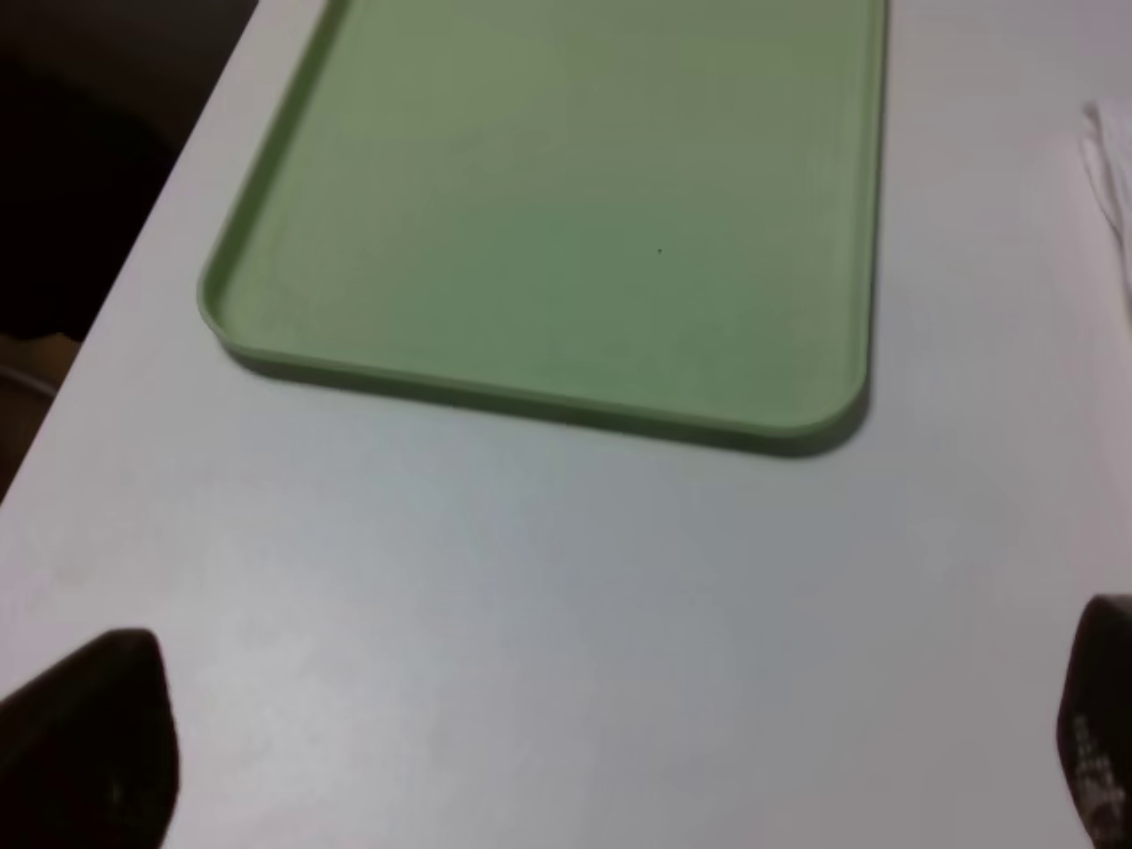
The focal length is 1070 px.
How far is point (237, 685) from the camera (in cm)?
32.8
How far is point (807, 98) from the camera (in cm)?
44.2
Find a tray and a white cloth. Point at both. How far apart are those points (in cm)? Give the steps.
Tray: at (575, 211), depth: about 41.4 cm
White cloth: at (1106, 145), depth: about 42.2 cm
Difference in the image plane: about 20.8 cm
Depth difference = 42.2 - 41.4 = 0.8 cm
Total distance = sqrt(difference in the image plane^2 + depth difference^2) = sqrt(20.8^2 + 0.8^2) = 20.8 cm
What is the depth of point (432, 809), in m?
0.309
